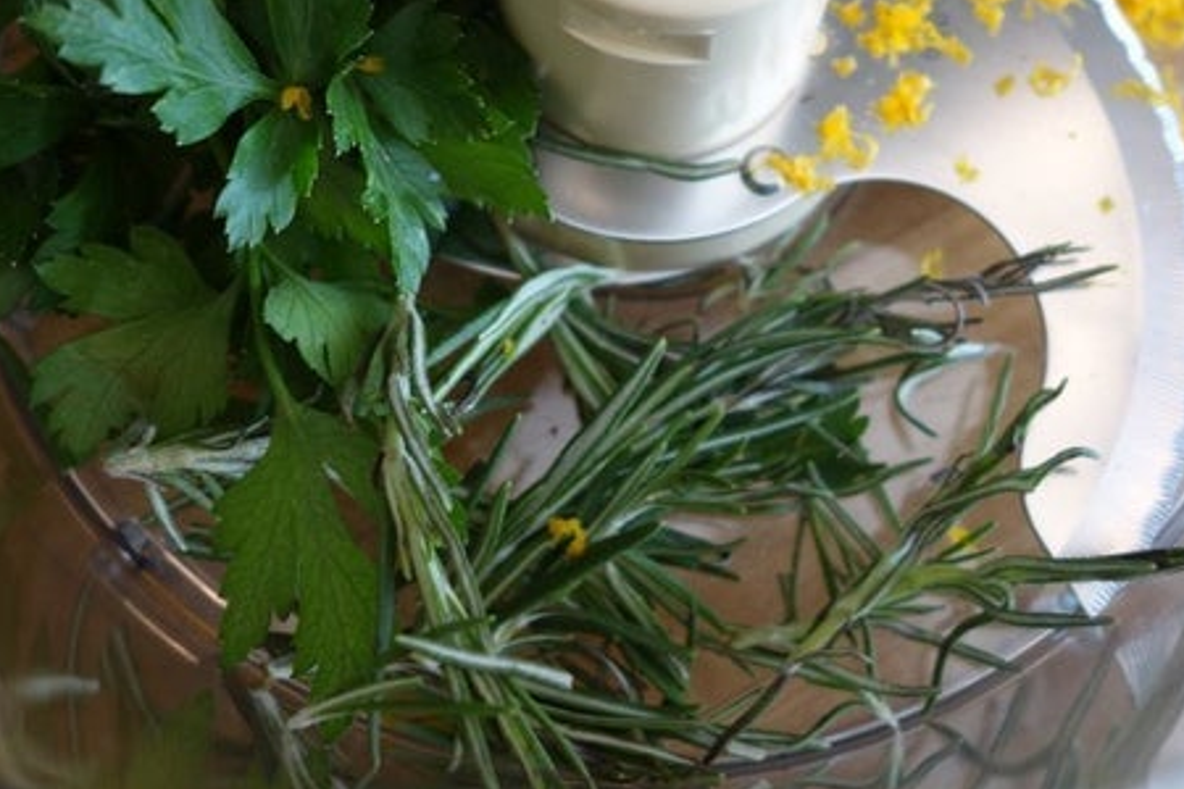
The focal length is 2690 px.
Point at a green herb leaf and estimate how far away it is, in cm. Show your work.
Location: (301, 550)
Opposite edges: (293, 401), (317, 690)
Apparent span = √((317 - 293)² + (690 - 401)²) = 290 px
Actual span ≈ 2.5 cm
Depth = focal length · actual span / apparent span = 2690 · 2.5 / 290 = 23.2 cm
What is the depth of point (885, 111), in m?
0.283
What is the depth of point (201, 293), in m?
0.239
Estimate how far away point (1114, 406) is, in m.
0.282
